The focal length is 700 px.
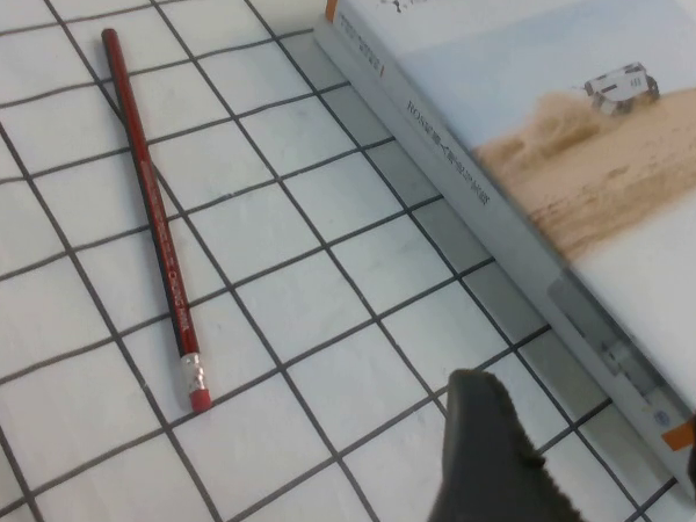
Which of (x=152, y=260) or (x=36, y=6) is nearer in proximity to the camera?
(x=152, y=260)

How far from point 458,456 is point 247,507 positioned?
174 mm

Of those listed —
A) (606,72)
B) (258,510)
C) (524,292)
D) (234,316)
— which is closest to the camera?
(258,510)

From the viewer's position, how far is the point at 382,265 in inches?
12.10

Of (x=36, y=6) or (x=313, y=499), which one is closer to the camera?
(x=313, y=499)

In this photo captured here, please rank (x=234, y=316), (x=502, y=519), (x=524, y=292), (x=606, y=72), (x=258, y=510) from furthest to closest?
(x=606, y=72), (x=524, y=292), (x=234, y=316), (x=258, y=510), (x=502, y=519)

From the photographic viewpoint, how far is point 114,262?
27.2 centimetres

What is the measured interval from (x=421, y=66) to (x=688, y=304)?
0.16 m

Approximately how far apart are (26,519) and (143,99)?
0.19 meters

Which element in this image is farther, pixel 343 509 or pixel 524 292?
pixel 524 292

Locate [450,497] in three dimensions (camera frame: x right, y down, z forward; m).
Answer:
(0.010, 0.023, 0.070)

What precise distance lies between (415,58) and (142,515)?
0.23 m

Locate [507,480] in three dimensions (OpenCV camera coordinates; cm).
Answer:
(1.7, 2.3, 7.4)

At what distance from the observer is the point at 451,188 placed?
0.33 m

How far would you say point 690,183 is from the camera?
1.109ft

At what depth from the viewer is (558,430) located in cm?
28.6

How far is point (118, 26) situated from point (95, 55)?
2.4cm

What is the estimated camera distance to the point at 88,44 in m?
0.33

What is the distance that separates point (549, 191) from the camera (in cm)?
30.9

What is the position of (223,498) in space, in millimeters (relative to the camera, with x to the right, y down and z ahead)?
(-42, 80, 236)

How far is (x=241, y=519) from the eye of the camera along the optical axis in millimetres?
234

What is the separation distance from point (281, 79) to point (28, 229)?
0.14 metres

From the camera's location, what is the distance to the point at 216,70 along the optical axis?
1.124ft
